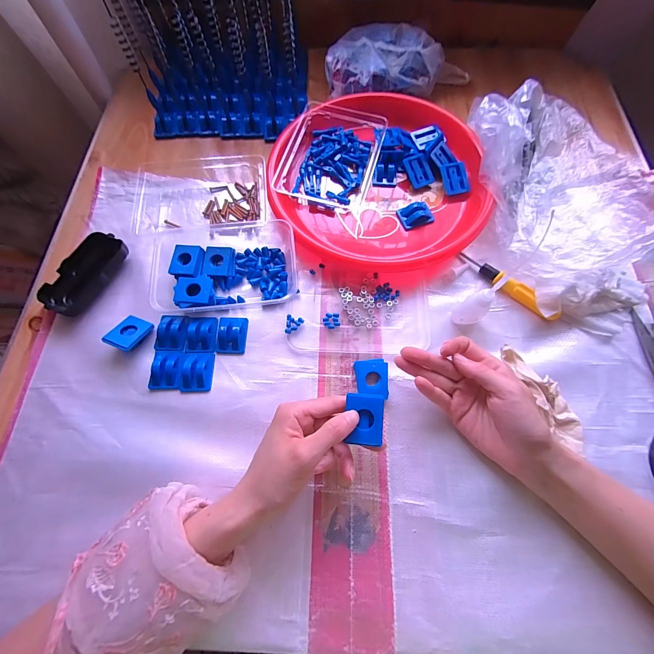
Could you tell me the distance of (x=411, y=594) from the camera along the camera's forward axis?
27.4 centimetres

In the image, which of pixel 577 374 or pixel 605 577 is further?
pixel 577 374

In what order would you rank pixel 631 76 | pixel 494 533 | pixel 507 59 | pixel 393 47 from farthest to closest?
1. pixel 631 76
2. pixel 507 59
3. pixel 393 47
4. pixel 494 533

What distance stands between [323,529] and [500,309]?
1.036ft

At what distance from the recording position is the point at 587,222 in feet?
1.156

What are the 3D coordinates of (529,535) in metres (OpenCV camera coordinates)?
(0.194, 0.200, 0.293)

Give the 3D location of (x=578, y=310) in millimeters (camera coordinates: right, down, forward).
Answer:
(295, -19, 358)

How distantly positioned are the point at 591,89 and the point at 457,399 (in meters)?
0.606

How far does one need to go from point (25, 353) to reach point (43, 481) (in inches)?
5.92

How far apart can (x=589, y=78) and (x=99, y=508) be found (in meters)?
0.936

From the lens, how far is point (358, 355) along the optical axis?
356mm

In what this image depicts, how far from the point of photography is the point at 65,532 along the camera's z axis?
294 mm

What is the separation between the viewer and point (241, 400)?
33.7 cm

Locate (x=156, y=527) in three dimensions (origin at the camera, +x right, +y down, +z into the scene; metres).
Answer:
(-0.129, 0.152, 0.232)

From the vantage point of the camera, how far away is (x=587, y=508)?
26.4cm

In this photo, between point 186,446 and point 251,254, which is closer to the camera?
point 186,446

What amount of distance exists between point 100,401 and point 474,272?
0.470 m

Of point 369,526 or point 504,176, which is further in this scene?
point 504,176

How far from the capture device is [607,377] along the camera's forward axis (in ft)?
1.128

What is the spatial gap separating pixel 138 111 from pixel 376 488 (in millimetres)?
666

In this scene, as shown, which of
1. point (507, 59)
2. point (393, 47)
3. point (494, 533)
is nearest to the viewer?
point (494, 533)

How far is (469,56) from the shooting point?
0.564m

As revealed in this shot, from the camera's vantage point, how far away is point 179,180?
0.454 meters
